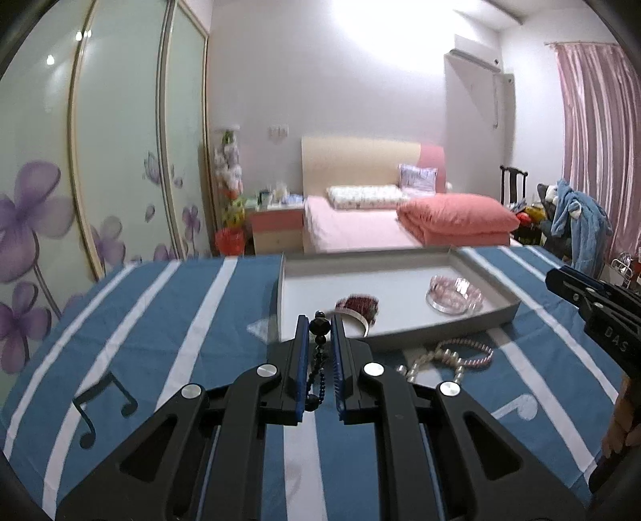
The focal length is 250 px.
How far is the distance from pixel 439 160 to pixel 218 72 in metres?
2.389

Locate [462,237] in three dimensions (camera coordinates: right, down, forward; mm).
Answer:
(809, -127, 1238)

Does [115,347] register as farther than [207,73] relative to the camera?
No

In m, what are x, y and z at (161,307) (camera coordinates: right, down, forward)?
(-0.249, 0.074, 0.327)

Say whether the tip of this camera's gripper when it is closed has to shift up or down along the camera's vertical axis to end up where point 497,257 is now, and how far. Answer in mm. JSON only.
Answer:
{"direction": "up", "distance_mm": 42}

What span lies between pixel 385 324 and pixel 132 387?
1.046ft

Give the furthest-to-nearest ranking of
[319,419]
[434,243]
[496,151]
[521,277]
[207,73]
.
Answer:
[496,151]
[207,73]
[434,243]
[521,277]
[319,419]

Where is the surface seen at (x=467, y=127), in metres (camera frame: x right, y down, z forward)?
(1.692, -1.525, 2.163)

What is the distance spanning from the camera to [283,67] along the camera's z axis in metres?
1.769

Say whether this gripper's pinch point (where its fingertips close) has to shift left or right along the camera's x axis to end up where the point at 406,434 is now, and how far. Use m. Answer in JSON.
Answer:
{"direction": "right", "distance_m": 0.021}

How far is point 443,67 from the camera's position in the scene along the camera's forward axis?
1.847 meters

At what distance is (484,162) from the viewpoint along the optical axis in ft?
7.717

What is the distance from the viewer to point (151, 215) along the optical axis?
46.02 inches

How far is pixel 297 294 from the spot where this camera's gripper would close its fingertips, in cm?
23.9

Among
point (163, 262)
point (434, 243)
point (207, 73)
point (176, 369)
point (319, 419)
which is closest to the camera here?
point (319, 419)

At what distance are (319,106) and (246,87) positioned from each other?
718 mm

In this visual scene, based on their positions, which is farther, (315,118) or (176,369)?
(315,118)

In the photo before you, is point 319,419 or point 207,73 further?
point 207,73

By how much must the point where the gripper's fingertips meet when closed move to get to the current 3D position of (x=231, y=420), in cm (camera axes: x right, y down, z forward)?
(-2.2, 0.6, -8.0)

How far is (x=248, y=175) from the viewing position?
85.58 inches

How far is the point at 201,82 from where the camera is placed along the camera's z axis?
163.3cm

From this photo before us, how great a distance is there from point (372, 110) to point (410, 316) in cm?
233.5

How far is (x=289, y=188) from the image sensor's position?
2.276 metres

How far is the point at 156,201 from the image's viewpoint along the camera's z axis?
1.226 metres

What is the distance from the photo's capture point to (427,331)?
0.245m

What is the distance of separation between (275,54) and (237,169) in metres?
1.210

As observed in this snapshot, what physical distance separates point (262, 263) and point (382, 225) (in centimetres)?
126.6
